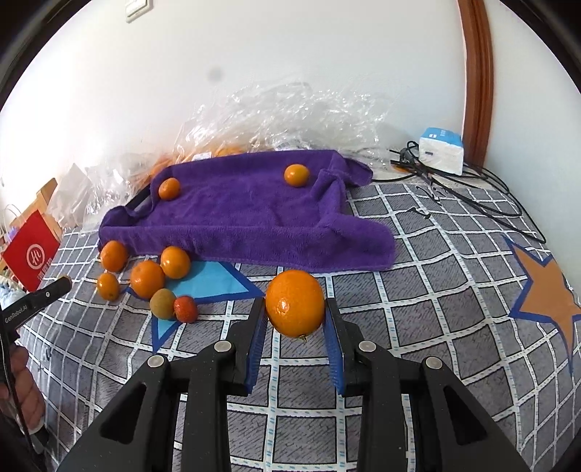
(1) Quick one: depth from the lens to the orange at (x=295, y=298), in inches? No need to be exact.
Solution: roughly 4 in
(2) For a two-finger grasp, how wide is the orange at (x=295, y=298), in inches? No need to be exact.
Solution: roughly 1 in
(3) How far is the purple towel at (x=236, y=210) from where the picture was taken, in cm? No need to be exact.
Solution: roughly 28 cm
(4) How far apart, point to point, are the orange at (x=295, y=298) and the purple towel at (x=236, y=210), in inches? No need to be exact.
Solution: roughly 8 in
